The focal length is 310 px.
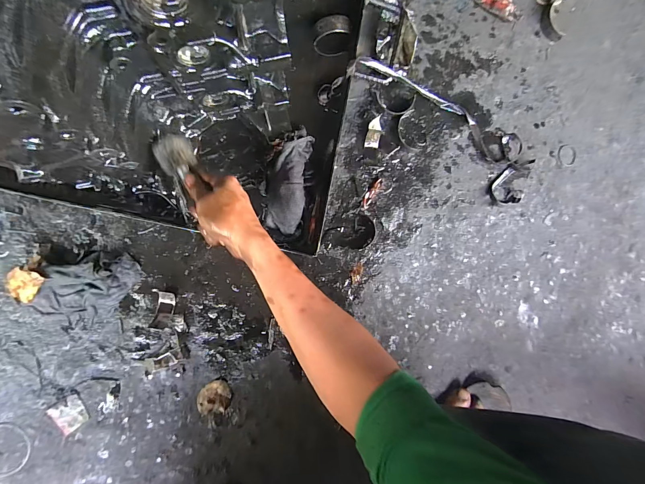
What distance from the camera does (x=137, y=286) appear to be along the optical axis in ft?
1.618

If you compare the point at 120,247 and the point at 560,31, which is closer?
the point at 120,247

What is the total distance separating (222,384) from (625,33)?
1.035 m

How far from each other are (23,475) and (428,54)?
0.955 meters

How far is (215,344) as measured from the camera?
1.665 ft

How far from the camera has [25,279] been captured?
1.440 ft

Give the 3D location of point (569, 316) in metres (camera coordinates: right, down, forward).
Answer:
(0.485, 0.146, 0.611)

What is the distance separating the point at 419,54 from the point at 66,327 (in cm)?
74.5

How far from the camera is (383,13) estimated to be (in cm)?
53.5

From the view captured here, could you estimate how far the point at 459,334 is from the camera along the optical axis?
57.3 cm

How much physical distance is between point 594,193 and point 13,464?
1108 millimetres

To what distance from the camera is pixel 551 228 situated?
0.604 m

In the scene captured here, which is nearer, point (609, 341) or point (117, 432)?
point (117, 432)

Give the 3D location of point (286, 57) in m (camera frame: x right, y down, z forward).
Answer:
(-0.038, -0.197, 0.333)

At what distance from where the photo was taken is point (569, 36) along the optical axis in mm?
613

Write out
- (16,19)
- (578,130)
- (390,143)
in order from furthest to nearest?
(578,130) → (390,143) → (16,19)

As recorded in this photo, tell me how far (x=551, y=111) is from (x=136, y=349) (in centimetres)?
85.9

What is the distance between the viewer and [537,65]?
602 mm

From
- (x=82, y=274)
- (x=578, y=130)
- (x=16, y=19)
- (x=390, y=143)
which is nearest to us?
(x=16, y=19)

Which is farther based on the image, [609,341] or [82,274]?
[609,341]

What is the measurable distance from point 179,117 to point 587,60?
0.774 metres

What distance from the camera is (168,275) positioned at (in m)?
0.498

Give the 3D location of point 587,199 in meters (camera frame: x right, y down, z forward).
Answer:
(0.523, -0.085, 0.615)
